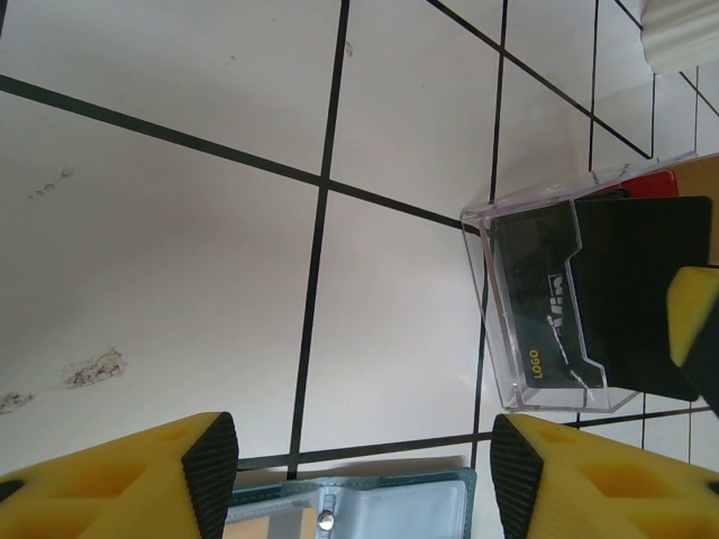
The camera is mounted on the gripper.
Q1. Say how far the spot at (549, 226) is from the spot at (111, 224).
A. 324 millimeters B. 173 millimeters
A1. B. 173 millimeters

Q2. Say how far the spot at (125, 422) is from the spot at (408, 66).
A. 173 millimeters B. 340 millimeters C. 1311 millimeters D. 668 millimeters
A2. A. 173 millimeters

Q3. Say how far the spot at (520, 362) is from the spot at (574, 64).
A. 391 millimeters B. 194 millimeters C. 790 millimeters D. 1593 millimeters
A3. B. 194 millimeters

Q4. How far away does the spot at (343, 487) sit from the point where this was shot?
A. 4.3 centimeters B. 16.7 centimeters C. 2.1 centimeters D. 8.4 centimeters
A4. B. 16.7 centimeters

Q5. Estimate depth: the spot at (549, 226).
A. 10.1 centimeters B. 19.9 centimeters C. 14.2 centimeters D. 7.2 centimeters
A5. B. 19.9 centimeters

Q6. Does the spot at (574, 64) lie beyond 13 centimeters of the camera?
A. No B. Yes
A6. B. Yes

